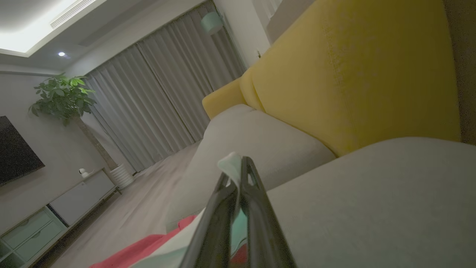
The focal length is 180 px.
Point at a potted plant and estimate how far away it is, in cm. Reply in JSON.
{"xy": [63, 96], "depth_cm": 252.6}
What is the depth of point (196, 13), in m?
3.08
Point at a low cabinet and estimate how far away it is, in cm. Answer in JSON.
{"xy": [56, 208], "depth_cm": 183.4}
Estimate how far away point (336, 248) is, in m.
0.20
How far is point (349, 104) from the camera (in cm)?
42.4
